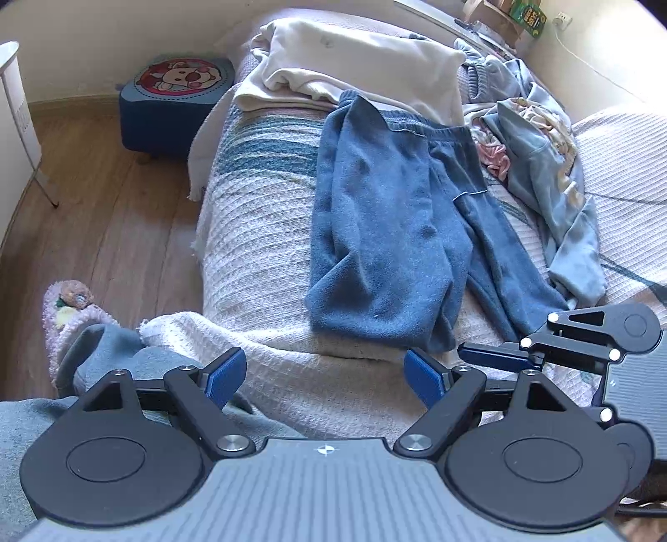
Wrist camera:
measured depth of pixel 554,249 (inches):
15
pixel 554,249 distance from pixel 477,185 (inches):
7
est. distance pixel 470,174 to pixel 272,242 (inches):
12
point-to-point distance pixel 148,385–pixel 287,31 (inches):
17
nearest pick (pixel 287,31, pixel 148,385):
pixel 148,385
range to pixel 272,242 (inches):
10
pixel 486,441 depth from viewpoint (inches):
2
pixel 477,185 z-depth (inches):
15
